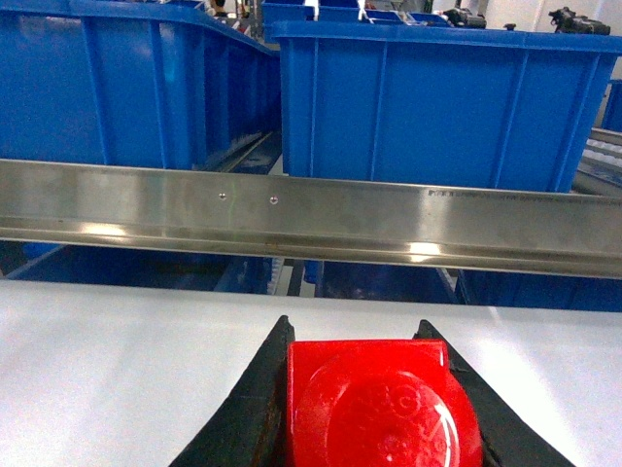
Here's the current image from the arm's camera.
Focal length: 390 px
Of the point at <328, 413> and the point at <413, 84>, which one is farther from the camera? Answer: the point at <413, 84>
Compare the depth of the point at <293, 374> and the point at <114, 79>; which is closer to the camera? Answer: the point at <293, 374>
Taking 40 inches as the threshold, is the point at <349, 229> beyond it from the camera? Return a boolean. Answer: false
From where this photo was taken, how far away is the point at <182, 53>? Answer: 15.1 inches
